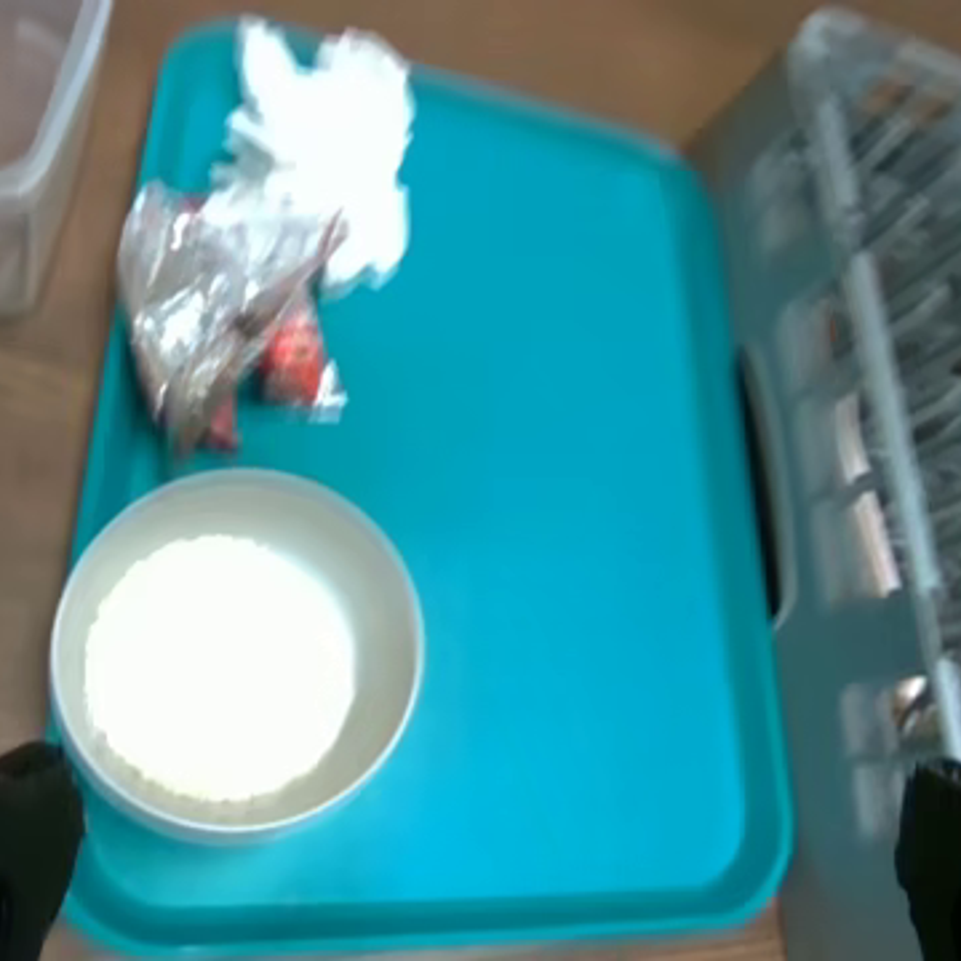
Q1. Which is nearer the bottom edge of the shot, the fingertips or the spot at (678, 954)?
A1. the spot at (678, 954)

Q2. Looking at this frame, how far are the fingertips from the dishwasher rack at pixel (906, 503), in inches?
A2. 12.4

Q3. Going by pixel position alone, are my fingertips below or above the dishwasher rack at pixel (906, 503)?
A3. below

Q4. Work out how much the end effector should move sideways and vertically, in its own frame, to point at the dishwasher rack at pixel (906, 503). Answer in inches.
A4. right: 6.8 / down: 3.7

